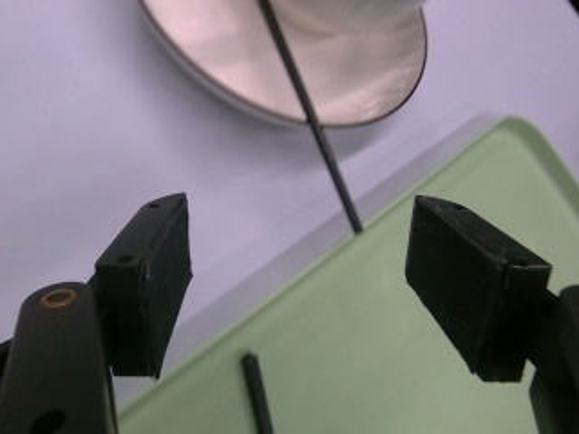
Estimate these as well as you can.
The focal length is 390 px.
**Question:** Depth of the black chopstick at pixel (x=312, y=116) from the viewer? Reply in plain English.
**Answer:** About 0.188 m.

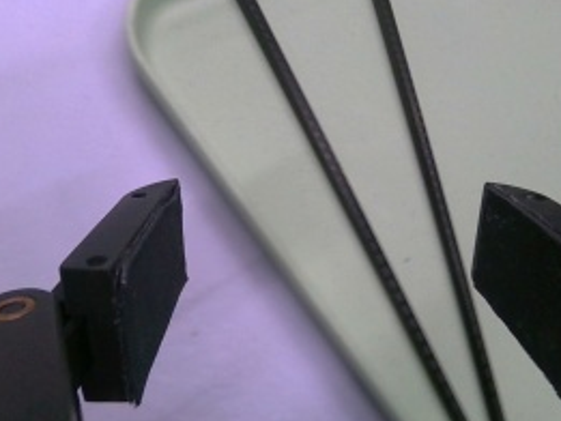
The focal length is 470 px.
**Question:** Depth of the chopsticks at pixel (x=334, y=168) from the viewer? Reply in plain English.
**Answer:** About 0.178 m.

